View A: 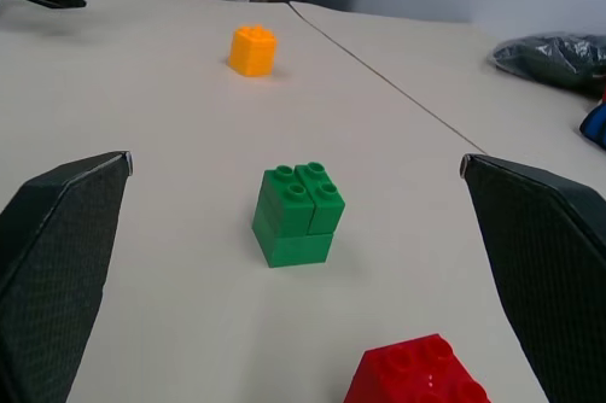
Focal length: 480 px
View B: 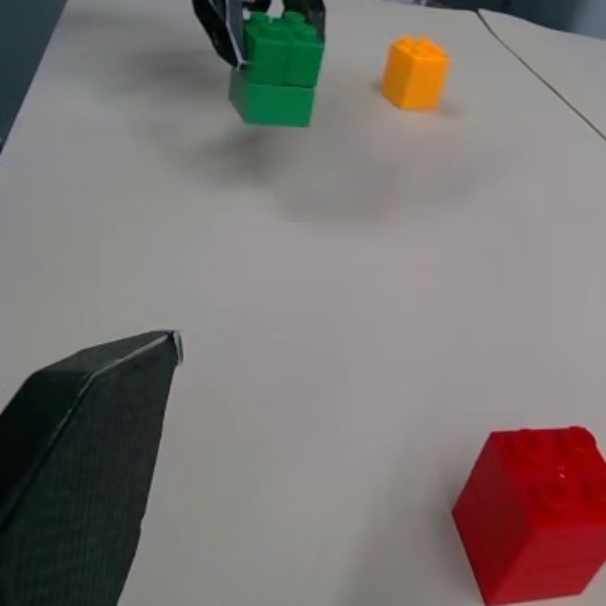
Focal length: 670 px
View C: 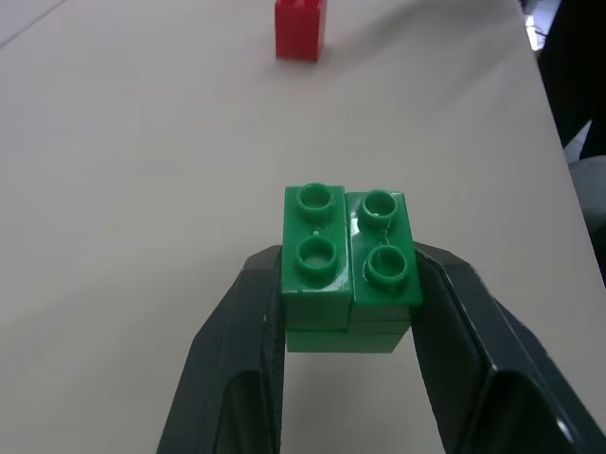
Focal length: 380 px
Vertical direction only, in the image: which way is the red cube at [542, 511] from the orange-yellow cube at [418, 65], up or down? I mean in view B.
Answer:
down
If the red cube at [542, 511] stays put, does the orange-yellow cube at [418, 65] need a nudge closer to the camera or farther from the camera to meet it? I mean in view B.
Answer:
closer
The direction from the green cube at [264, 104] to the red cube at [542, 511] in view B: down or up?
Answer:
down
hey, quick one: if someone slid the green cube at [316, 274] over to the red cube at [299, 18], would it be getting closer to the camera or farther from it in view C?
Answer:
farther
